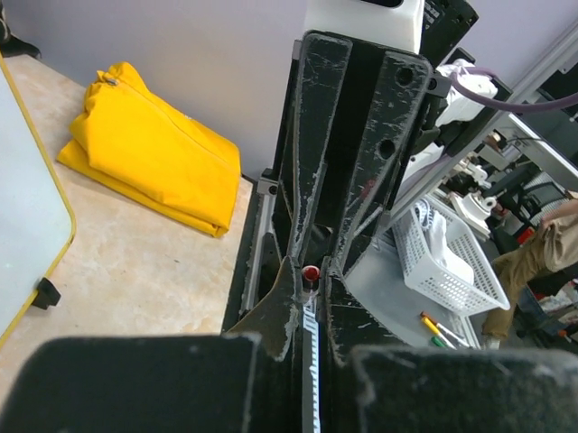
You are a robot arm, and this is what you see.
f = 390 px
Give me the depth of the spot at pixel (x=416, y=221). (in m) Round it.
Maybe 0.90 m.

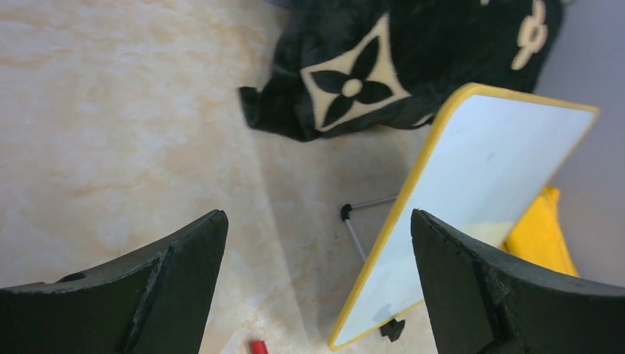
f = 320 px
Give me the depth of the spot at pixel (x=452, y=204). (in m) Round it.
Maybe 0.28 m.

